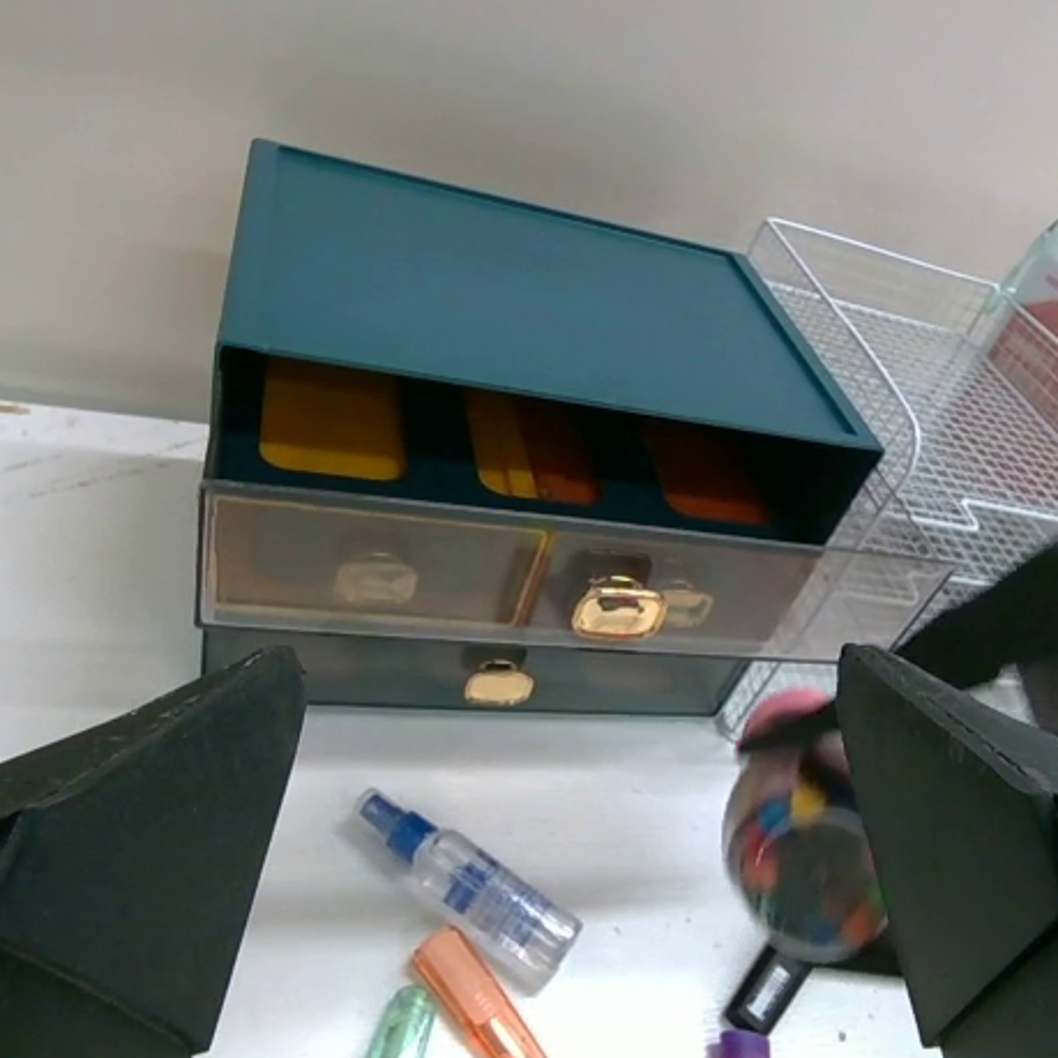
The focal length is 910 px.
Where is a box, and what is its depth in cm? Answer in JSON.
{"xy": [512, 425], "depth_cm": 51.6}
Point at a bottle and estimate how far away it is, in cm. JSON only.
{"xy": [524, 932], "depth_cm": 44.4}
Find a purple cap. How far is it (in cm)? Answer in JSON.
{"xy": [743, 1049], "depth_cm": 43.8}
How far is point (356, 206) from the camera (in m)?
0.490
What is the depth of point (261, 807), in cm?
13.1
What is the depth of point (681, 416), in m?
0.432
